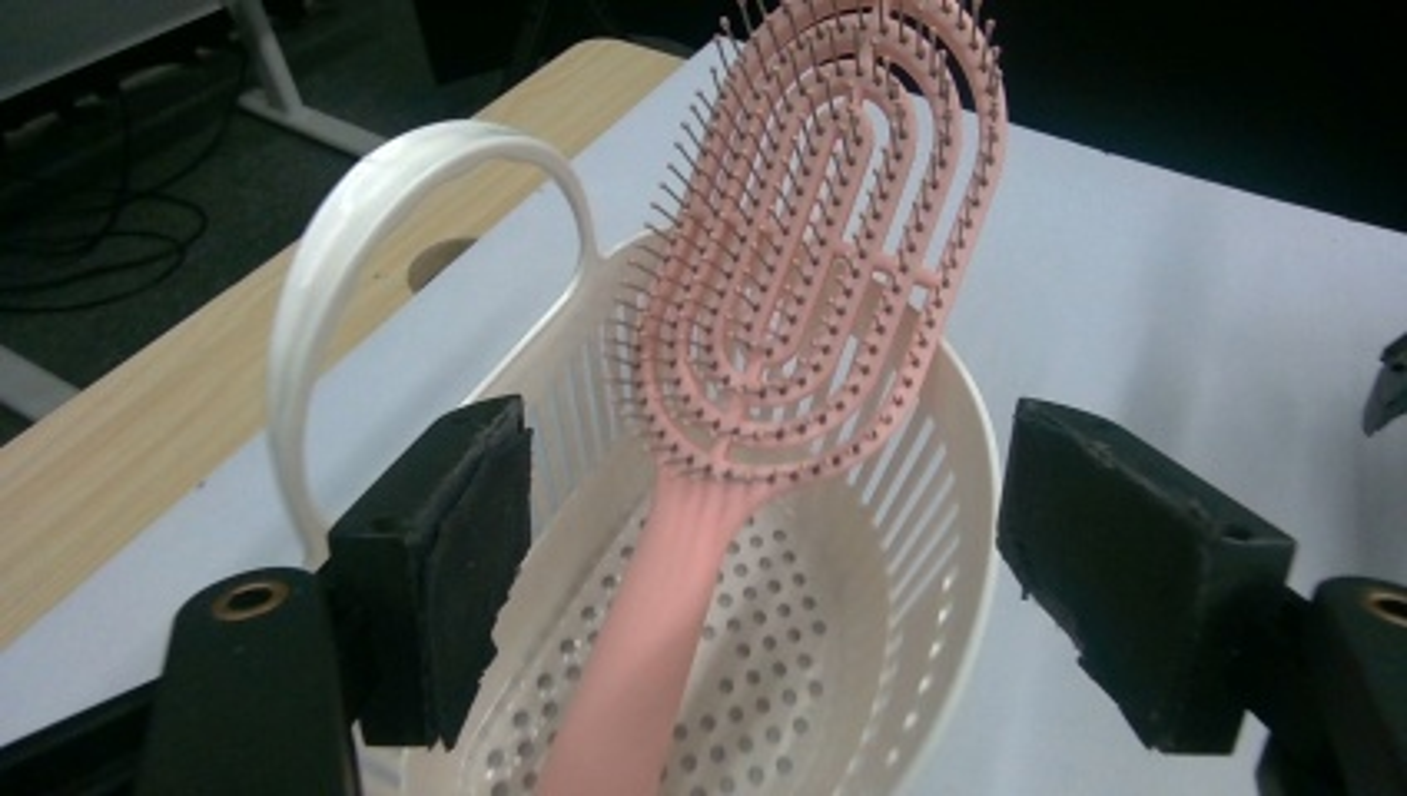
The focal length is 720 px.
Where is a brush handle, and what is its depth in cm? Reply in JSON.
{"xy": [612, 741], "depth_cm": 14.7}
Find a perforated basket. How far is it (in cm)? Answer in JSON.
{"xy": [837, 645], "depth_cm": 22.3}
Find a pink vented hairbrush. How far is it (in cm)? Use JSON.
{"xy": [784, 313], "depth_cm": 16.4}
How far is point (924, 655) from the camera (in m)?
0.154
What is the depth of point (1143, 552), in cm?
7.4
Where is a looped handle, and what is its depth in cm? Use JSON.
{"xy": [436, 154], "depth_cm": 11.3}
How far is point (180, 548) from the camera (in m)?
0.236
